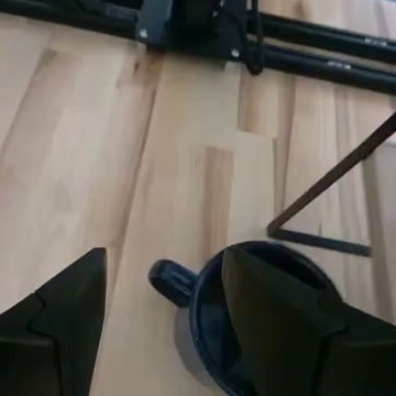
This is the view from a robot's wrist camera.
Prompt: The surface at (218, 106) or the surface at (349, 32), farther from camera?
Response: surface at (349, 32)

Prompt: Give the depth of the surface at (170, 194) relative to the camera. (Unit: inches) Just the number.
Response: 13.5

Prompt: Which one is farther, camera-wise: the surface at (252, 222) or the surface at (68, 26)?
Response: surface at (68, 26)

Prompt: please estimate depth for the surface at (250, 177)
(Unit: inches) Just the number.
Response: 14.7

